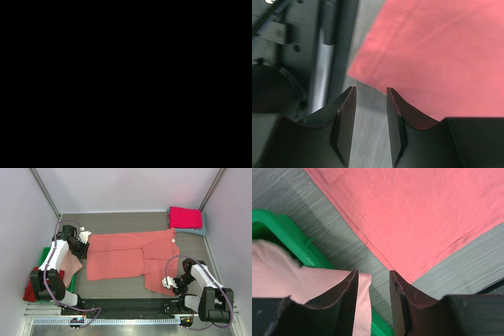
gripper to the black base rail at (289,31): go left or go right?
Left.

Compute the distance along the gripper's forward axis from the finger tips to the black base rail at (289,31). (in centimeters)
3.8 cm.

